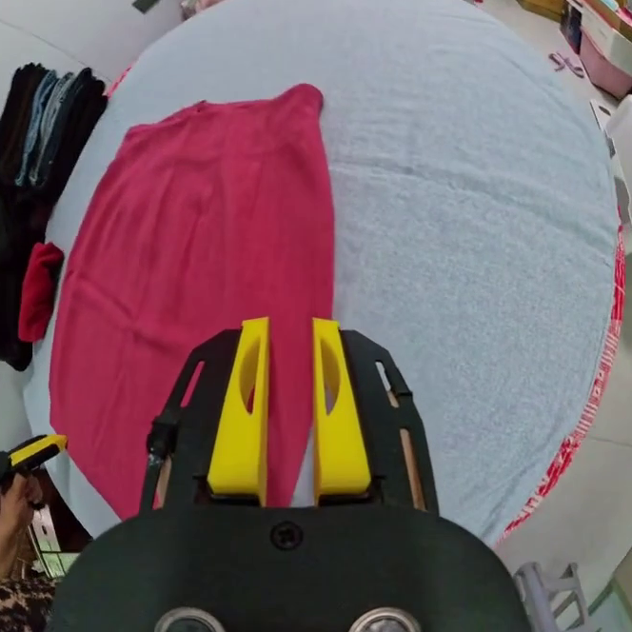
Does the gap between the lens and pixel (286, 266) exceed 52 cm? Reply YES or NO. NO
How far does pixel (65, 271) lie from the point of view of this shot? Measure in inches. about 15.7 in
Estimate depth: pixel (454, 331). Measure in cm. about 20.1 cm
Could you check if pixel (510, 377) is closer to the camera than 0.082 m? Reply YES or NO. NO
